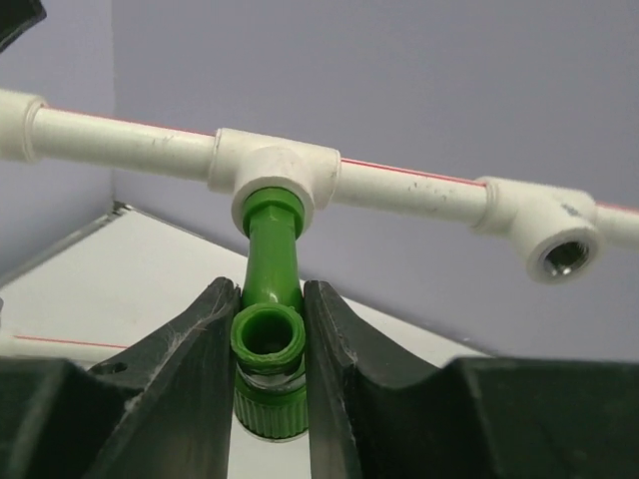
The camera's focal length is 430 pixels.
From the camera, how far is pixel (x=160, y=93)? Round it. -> approximately 71 centimeters
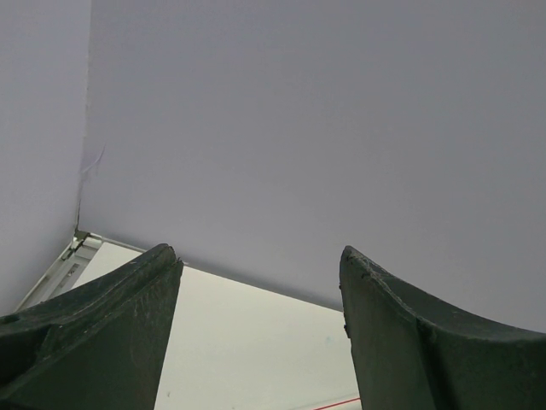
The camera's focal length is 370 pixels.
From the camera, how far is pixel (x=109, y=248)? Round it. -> approximately 68 centimeters
